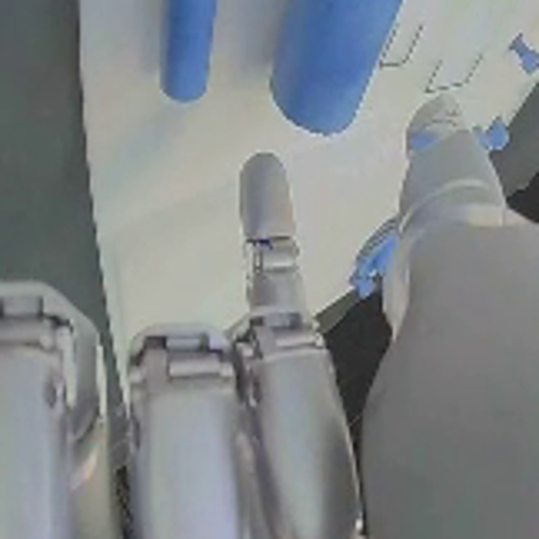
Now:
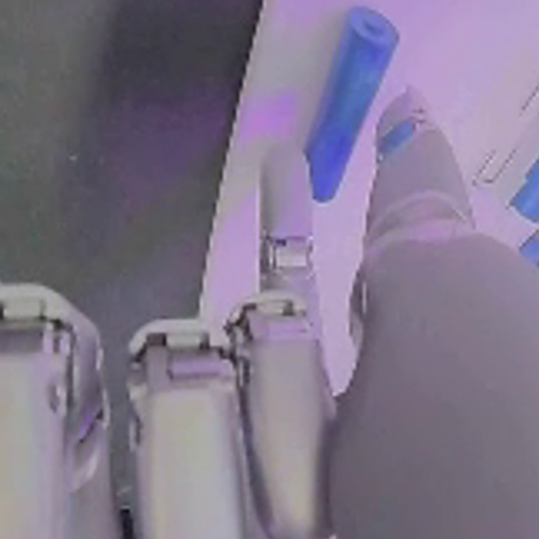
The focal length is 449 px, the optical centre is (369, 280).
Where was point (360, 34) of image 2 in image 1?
out of view
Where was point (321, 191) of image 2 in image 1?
[187, 90]
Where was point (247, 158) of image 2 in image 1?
[103, 67]
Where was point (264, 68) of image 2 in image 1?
out of view
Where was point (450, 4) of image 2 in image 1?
out of view
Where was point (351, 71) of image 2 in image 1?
out of view
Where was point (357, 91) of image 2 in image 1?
out of view
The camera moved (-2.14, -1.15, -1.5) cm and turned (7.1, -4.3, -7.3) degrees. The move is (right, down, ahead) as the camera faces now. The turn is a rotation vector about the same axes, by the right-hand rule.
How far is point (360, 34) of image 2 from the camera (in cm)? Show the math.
Same point in image 1: out of view, so can't triangulate
Estimated depth: about 10.1 cm
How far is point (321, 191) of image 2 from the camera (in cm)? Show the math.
Same point in image 1: (187, 90)
Lens distortion: too large to triangulate
Estimated depth: about 13.5 cm
